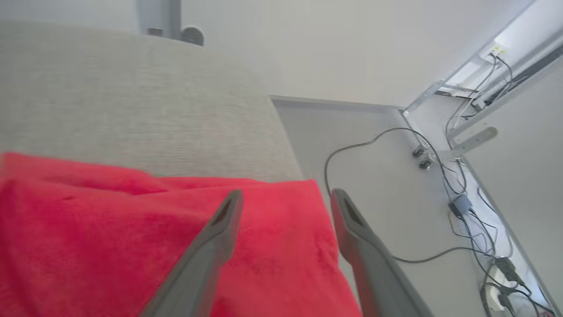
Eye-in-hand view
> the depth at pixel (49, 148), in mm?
166 mm
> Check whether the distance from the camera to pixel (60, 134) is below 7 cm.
Nope
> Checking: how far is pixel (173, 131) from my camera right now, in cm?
21.4 cm
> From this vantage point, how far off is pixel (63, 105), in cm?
18.9 cm
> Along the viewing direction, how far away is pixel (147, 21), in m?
0.383 m
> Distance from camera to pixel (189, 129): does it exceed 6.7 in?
Yep
